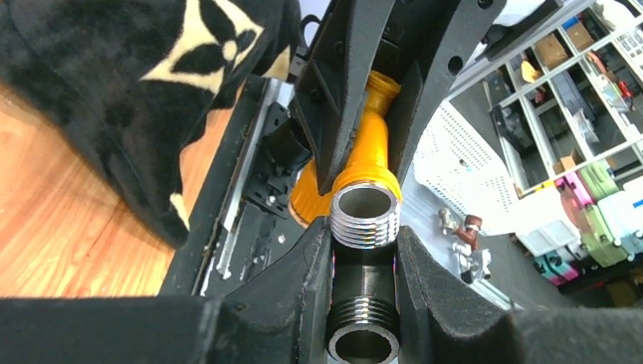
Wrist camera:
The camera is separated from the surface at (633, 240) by 3590 mm.
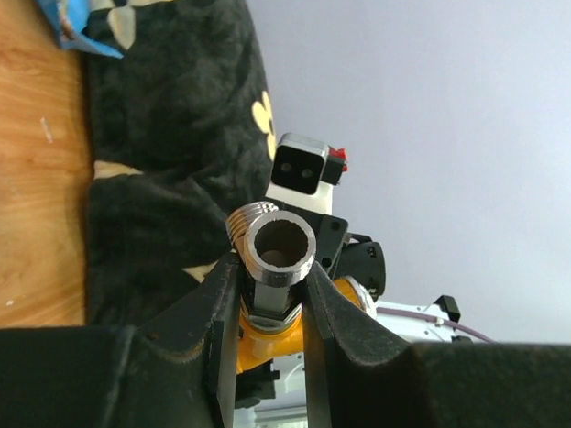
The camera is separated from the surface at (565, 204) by 790 mm.
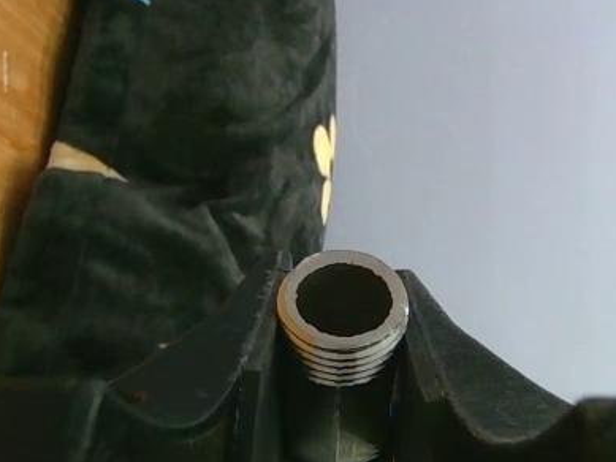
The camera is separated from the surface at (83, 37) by 528 mm.
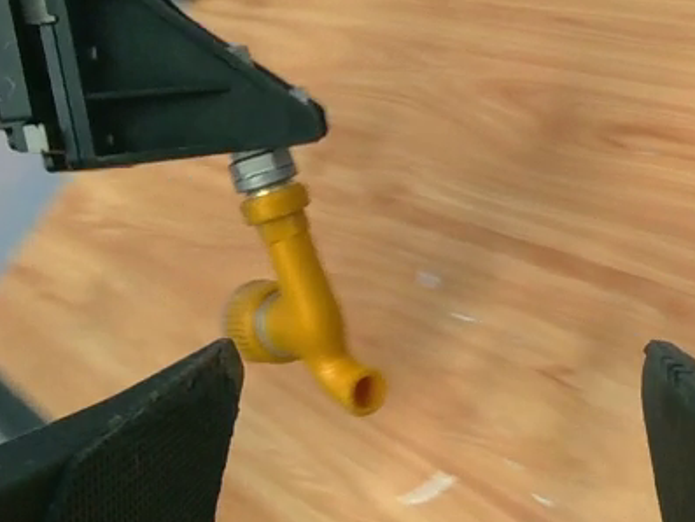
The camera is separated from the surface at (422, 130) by 562 mm.
